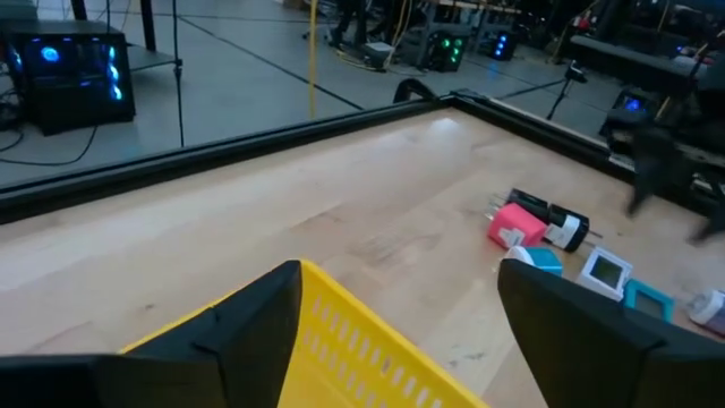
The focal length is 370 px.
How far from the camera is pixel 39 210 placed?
10.41 inches

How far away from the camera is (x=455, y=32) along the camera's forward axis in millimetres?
4444

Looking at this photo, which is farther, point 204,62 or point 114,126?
point 204,62

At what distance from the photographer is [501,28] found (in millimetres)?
5176

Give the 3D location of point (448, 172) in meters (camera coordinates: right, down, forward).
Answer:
(0.102, -0.044, 0.457)

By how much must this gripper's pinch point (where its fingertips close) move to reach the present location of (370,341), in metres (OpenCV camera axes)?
(-0.007, 0.046, 0.068)

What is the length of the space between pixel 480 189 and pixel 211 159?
11.78 inches

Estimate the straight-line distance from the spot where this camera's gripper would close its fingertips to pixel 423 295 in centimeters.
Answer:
17.5

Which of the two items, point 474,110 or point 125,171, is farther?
point 474,110

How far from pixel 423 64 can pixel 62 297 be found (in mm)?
4593

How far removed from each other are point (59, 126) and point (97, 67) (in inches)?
14.27

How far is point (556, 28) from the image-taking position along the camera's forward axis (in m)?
5.297

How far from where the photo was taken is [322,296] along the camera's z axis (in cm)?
19.2

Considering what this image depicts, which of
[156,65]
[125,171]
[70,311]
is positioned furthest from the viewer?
[156,65]

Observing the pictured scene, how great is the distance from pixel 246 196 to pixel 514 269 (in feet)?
0.916

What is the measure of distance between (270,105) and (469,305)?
260.2 cm

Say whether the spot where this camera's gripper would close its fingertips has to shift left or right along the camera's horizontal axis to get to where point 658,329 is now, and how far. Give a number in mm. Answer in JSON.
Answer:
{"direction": "right", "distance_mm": 41}

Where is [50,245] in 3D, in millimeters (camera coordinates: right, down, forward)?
(-212, 25, 245)

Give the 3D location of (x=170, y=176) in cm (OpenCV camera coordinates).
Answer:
(-17.6, -2.8, 32.9)

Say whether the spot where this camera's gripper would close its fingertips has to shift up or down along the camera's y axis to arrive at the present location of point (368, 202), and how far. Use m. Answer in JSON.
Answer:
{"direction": "up", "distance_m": 0.025}

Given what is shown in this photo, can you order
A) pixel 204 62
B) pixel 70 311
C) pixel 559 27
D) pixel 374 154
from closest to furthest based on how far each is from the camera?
pixel 70 311, pixel 374 154, pixel 204 62, pixel 559 27

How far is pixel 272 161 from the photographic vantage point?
395 mm

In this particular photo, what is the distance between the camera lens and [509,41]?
17.174 feet

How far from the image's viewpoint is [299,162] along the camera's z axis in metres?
0.405

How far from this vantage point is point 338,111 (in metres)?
2.823

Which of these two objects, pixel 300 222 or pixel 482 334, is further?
pixel 300 222

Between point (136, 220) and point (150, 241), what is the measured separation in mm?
29
